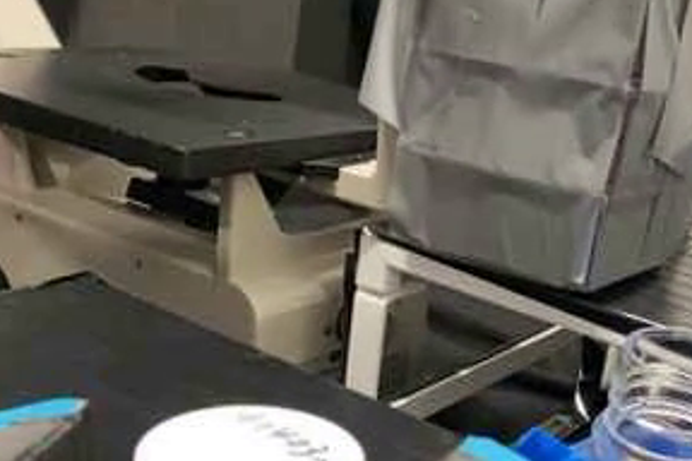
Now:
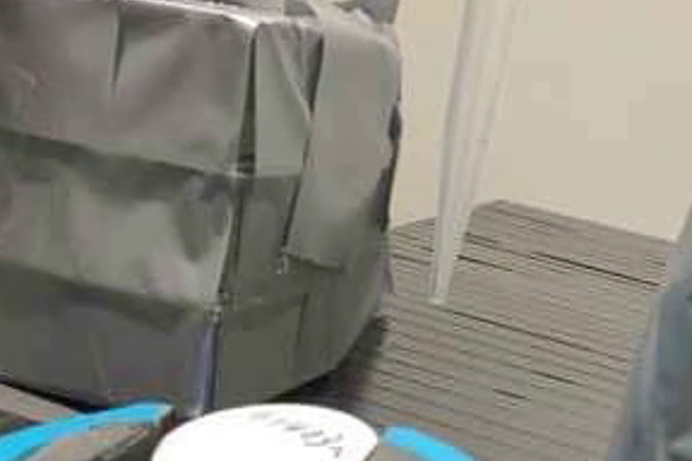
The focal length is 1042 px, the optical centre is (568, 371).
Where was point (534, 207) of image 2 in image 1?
out of view
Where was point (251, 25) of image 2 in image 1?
out of view
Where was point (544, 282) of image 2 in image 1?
out of view
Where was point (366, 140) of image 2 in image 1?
out of view
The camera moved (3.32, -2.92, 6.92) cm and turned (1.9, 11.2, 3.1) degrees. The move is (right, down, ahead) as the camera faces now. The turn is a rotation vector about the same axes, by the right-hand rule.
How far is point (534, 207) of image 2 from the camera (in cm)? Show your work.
Same point in image 1: out of view, so can't triangulate
Depth by eye ≈ 78.9 cm
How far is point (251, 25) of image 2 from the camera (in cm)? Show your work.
Same point in image 1: out of view, so can't triangulate
Depth by eye ≈ 26.2 cm
